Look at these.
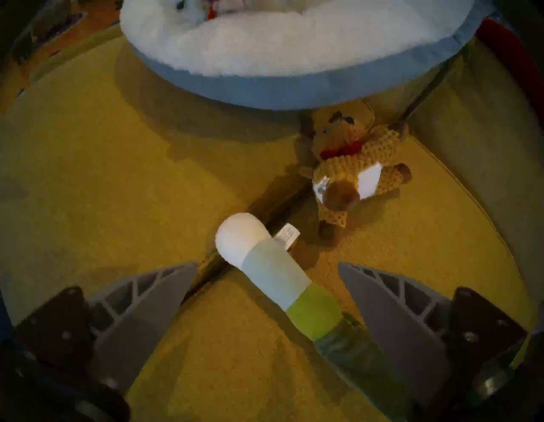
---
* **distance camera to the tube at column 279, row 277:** 18.6 centimeters
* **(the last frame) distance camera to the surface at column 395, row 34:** 13.3 centimeters
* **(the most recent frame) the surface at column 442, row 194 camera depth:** 29.5 centimeters
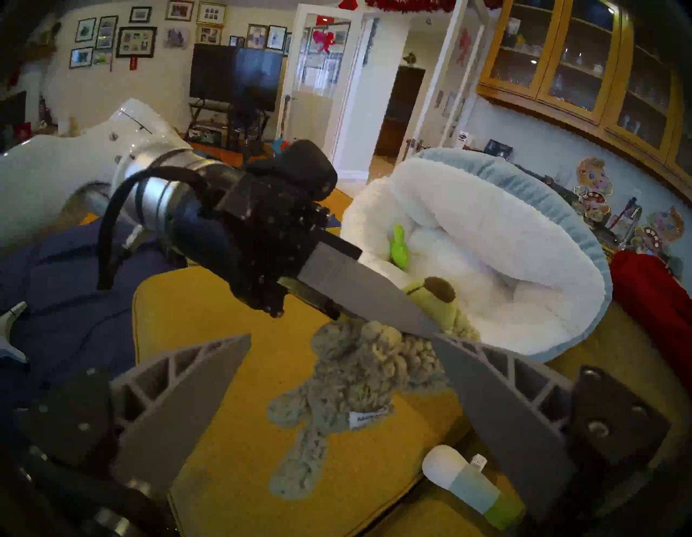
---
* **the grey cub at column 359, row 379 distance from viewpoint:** 13.2 centimeters
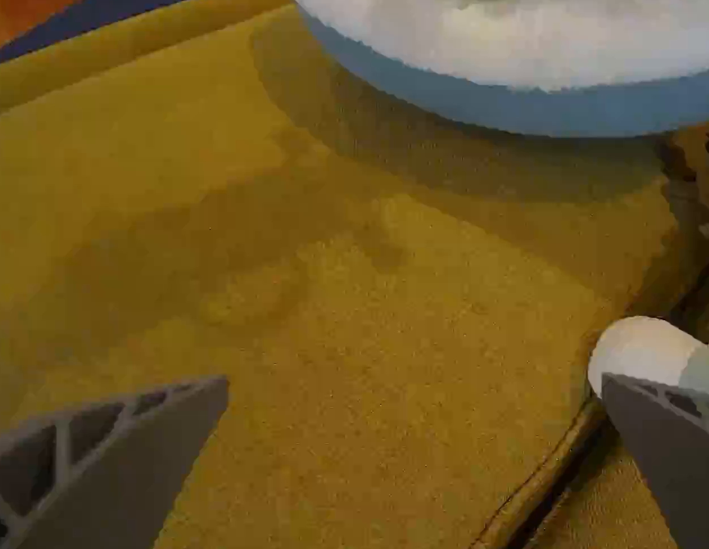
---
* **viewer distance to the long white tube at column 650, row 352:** 27.8 centimeters
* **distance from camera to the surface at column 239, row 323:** 31.8 centimeters
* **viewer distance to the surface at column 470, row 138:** 41.8 centimeters
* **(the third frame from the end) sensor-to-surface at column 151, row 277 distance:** 8.3 centimeters
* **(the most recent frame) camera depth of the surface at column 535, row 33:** 30.5 centimeters
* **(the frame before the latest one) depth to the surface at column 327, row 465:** 30.6 centimeters
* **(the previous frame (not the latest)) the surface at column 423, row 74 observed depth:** 422.3 centimeters
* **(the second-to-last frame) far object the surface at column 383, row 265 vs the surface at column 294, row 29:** the surface at column 294, row 29
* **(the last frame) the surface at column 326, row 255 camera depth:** 34.8 centimeters
